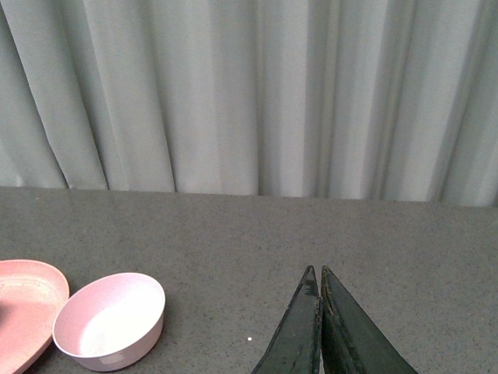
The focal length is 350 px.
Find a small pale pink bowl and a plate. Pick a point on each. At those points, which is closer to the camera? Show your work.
Small pale pink bowl: at (107, 327), depth: about 43.3 cm
Plate: at (33, 287), depth: about 48.6 cm
Compare the depths: 43.3 < 48.6
Closer: small pale pink bowl
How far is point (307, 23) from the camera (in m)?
0.56
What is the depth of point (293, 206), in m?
0.70
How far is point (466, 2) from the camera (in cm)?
53.7
